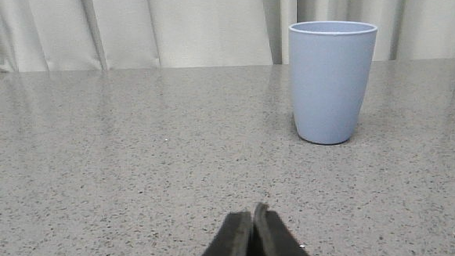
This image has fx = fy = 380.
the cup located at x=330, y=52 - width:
6.8 centimetres
